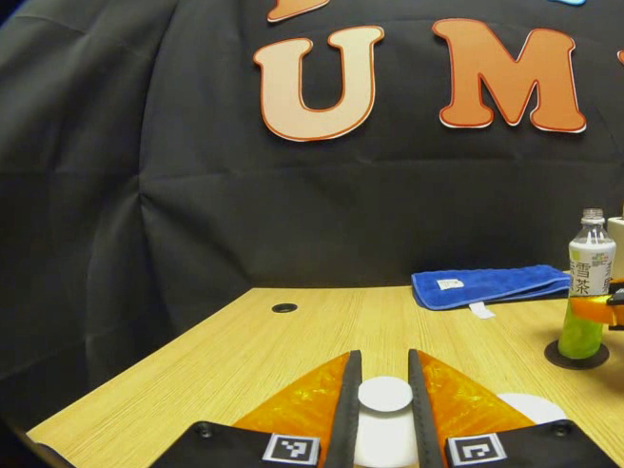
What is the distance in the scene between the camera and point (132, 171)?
0.672 meters

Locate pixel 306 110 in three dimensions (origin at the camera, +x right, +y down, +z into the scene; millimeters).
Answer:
(-24, -333, 678)

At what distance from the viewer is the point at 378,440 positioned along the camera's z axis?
82 millimetres

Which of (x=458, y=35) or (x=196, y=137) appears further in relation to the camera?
(x=196, y=137)

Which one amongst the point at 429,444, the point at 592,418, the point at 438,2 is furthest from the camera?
the point at 438,2

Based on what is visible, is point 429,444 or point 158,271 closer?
point 429,444

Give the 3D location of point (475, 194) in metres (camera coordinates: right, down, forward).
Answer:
(0.366, -0.102, 0.612)

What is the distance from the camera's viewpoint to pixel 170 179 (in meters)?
0.719

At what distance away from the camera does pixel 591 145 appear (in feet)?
1.500

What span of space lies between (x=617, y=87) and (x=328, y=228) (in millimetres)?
882

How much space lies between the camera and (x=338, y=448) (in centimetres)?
7.0

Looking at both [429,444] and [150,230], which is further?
[150,230]

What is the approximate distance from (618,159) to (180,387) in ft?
3.291

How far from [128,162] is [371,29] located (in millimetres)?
701

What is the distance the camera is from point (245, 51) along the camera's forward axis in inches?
27.30

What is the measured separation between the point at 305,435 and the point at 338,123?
69.1 centimetres

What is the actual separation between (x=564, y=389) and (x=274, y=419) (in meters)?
0.347

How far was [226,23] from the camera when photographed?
0.677m

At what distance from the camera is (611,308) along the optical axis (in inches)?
7.49

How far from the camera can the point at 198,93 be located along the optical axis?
702mm

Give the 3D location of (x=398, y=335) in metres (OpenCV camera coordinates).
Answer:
(0.140, 0.199, 0.480)

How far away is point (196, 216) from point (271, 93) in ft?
1.302

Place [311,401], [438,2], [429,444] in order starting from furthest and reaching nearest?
[438,2]
[311,401]
[429,444]
